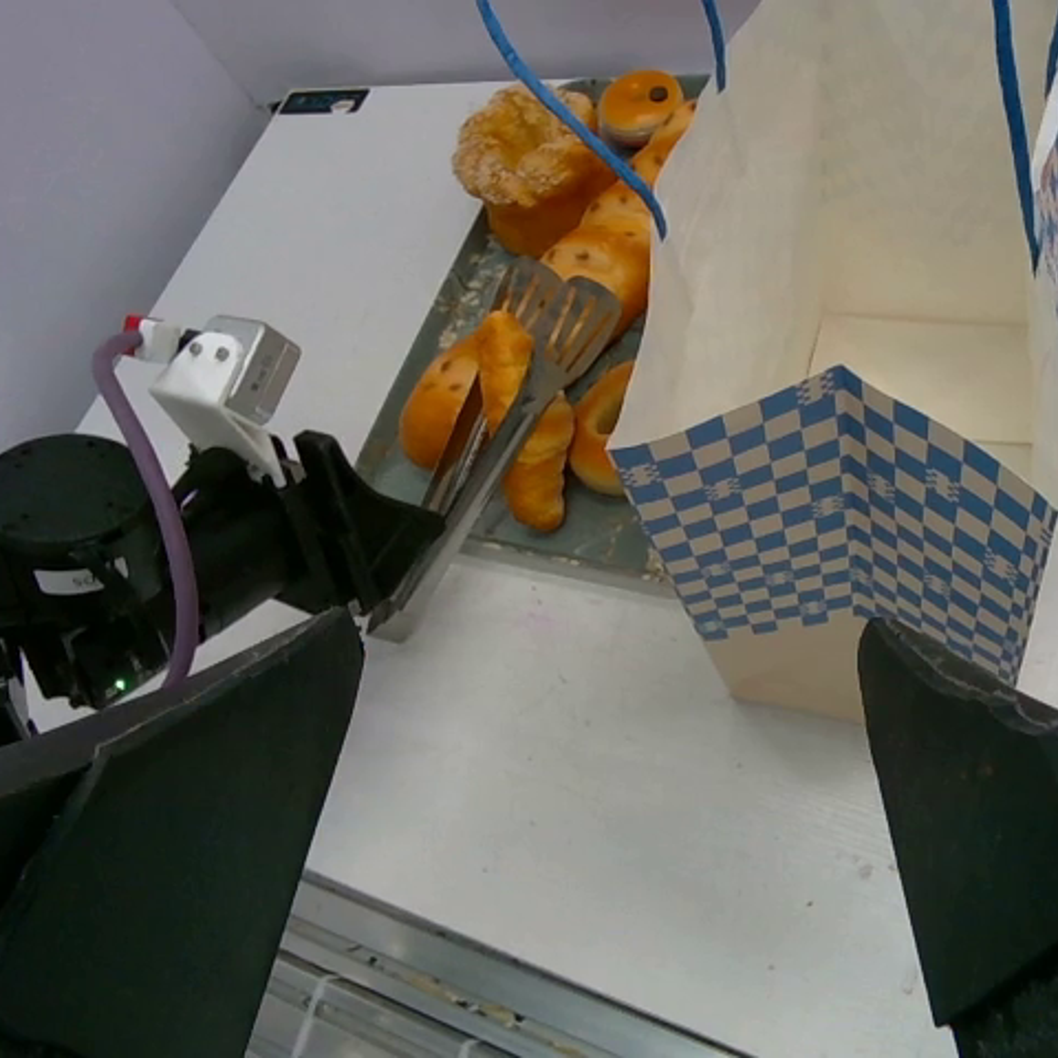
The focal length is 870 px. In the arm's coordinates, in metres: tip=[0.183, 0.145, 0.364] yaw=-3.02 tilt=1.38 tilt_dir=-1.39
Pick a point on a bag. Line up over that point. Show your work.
Bag: at (862, 530)
Where the gripper would land: (830, 880)
Error right in the picture ≈ 0.042 m
Error up in the picture ≈ 0.103 m
Picture right, in the arm's axes = (cos(yaw), sin(yaw)) = (cos(-3.02), sin(-3.02)) = (-0.993, -0.121)
Picture up, in the arm's axes = (-sin(yaw), cos(yaw)) = (0.121, -0.993)
Move = error right × picture right + error up × picture up = 0.042 × (-0.993, -0.121) + 0.103 × (0.121, -0.993) = (-0.029, -0.107) m
New position = tip + move = (0.183, 0.145) + (-0.029, -0.107) = (0.154, 0.038) m
Length of the move = √((-0.029)² + (-0.107)²) = 0.111 m
Lined up before moving (within 0.02 m)? 0.111 ≥ 0.02, so no
